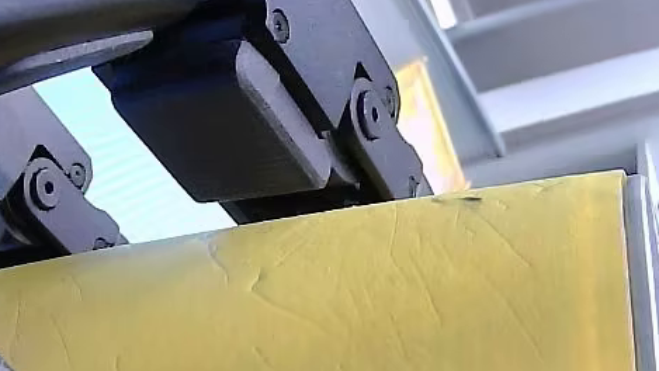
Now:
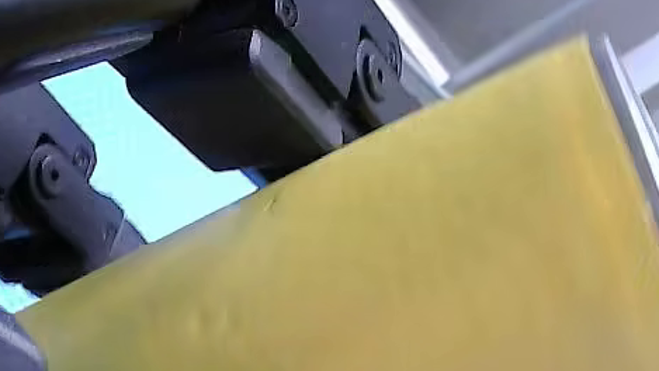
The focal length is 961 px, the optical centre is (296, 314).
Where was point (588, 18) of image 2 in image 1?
[609, 9]
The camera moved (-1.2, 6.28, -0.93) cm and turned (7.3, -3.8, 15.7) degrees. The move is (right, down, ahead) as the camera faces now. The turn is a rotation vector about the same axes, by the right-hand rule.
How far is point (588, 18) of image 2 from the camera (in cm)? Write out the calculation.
Match in image 1: (609, 9)
Lens distortion: too large to triangulate
Depth ~ 255.3 cm
